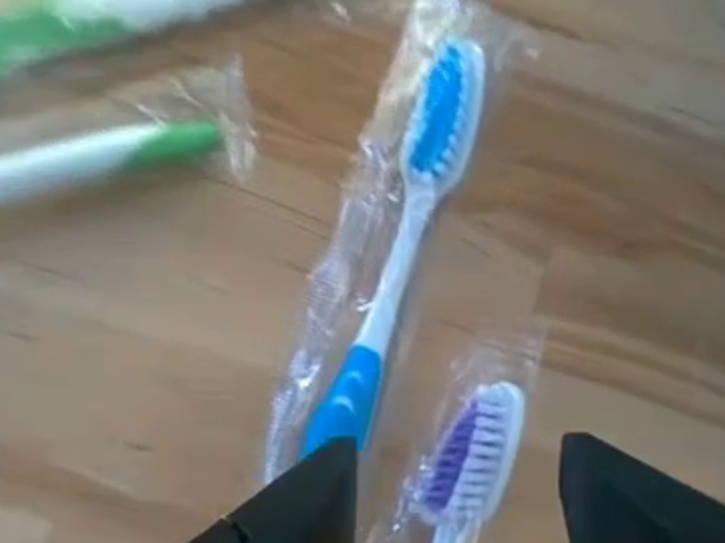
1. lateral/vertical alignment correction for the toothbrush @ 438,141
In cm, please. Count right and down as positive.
[-0.5, -4.8]
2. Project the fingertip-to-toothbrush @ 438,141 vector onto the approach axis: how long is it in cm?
4.0
